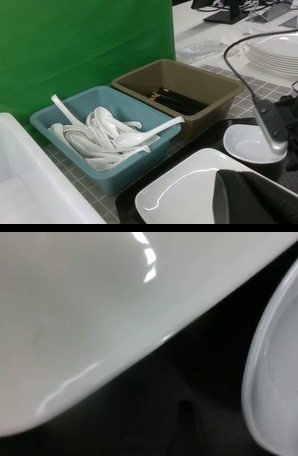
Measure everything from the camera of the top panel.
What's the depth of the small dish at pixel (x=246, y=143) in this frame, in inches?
Approximately 26.4 in.

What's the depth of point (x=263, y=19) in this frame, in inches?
Approximately 60.3 in.

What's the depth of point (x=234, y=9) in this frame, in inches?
Approximately 63.8 in.

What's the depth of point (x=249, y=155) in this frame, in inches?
Approximately 25.1 in.

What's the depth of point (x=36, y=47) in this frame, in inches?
Approximately 24.9 in.

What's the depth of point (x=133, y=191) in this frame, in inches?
Approximately 21.9 in.

